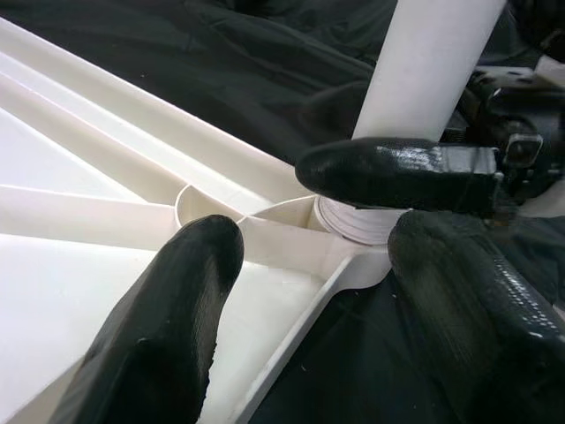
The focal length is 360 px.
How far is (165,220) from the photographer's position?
0.167 metres

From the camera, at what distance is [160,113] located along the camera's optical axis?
0.217 m

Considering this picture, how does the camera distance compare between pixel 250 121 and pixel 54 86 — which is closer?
pixel 54 86

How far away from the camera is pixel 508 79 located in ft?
0.449

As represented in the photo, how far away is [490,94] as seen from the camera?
0.131 meters

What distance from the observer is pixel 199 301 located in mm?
68

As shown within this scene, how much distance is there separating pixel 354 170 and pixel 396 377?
11.6cm

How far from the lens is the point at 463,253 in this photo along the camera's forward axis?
0.228ft

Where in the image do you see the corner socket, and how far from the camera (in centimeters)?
[352,217], 15.2 centimeters

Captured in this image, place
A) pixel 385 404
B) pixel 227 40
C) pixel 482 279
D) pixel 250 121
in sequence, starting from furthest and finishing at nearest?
pixel 227 40 > pixel 250 121 > pixel 385 404 > pixel 482 279

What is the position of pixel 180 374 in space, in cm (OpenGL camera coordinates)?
(-1.8, -2.8, -6.0)

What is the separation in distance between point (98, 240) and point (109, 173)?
0.055 meters

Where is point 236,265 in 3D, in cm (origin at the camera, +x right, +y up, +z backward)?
(-1.4, -1.5, -9.7)

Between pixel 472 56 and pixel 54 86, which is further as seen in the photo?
pixel 54 86

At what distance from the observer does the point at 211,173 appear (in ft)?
0.715

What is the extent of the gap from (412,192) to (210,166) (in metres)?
0.134

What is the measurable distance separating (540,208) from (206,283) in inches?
5.30

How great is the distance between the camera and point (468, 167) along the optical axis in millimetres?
119
